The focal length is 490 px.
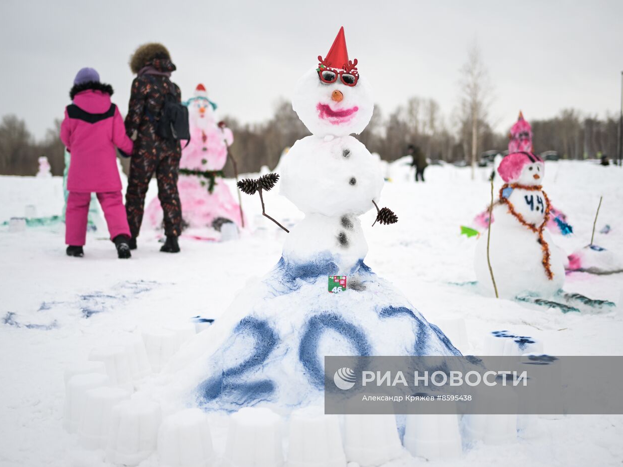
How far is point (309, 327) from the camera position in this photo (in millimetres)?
2362

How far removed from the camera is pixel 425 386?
230 centimetres

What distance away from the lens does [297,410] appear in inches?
87.0

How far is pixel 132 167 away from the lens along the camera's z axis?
19.6 feet

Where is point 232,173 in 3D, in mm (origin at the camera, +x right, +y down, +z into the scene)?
(-4864, -3716, 30532)

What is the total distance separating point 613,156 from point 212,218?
48187 mm

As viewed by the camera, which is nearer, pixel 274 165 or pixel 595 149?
pixel 274 165

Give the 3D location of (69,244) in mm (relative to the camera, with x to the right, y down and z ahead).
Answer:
(-2665, 121, 5488)

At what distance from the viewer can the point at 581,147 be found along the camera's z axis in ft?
171

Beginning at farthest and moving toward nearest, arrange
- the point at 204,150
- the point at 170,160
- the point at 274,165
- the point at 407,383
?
the point at 274,165 > the point at 204,150 > the point at 170,160 > the point at 407,383

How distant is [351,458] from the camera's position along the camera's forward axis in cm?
196

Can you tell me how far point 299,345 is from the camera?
234 centimetres

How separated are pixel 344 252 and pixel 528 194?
9.40ft

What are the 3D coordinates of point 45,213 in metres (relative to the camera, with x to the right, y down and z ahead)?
(-5.34, -0.39, 10.03)

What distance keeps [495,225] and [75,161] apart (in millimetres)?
4421

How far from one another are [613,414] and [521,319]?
5.20 ft

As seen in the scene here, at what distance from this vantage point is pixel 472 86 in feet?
68.3

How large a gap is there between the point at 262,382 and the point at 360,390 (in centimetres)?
46

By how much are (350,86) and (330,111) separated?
181 mm

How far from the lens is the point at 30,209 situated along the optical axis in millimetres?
8411

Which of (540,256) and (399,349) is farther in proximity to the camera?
(540,256)

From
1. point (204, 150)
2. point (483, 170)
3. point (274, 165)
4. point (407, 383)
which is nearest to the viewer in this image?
point (407, 383)
